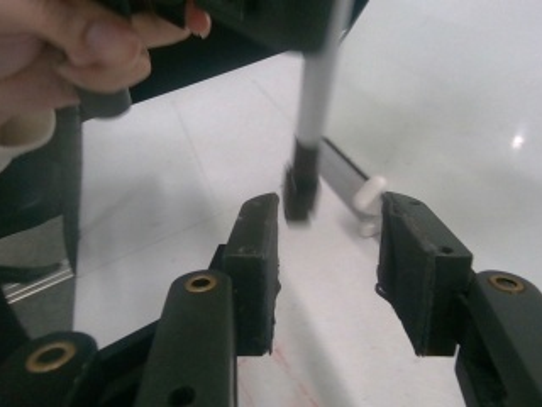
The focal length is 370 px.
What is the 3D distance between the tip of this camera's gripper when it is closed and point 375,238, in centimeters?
11.9

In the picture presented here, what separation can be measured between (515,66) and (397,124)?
2.52 inches

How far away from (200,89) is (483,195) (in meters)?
0.366

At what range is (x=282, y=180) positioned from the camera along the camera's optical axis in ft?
0.936

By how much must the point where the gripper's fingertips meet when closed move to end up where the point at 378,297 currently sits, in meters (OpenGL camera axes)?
(0.040, -0.043, -0.080)

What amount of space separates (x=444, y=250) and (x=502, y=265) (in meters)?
0.092

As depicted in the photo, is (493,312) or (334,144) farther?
(334,144)

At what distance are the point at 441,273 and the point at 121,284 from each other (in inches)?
8.73

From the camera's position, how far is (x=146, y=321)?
219mm

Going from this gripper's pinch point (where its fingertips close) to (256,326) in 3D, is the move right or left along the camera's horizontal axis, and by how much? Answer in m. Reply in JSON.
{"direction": "left", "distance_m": 0.020}

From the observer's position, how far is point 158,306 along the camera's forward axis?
0.225 m

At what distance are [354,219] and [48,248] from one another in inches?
64.20

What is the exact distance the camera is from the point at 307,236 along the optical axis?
0.236 m

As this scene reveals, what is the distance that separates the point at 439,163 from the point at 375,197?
38 millimetres

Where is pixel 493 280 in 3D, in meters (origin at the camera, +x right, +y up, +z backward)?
(0.042, -0.015, -0.067)

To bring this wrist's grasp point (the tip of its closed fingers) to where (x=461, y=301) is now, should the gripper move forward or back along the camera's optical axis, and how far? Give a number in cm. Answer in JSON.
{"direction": "back", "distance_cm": 4.1}

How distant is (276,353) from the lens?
18.4cm

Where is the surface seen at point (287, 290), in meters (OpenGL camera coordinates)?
(0.010, -0.050, -0.210)

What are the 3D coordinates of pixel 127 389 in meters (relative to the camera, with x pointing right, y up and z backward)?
(-0.024, -0.031, -0.063)

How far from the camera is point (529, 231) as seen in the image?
0.138 m

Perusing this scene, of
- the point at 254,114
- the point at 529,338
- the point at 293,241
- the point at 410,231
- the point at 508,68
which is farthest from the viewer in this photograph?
the point at 254,114

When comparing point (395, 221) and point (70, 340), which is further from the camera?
point (395, 221)

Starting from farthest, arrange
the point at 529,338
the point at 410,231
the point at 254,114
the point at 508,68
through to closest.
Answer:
the point at 254,114, the point at 508,68, the point at 410,231, the point at 529,338

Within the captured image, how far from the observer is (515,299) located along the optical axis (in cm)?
6.1

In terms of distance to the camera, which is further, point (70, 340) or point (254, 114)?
point (254, 114)

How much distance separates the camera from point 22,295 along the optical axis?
1.381 m

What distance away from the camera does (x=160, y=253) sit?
0.847 feet
